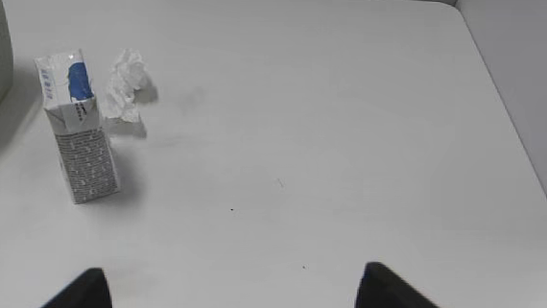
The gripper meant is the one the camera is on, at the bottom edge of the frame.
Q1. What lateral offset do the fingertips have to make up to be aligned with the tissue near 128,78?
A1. About 3.9 inches to the left.

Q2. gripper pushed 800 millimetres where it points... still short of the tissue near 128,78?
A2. No

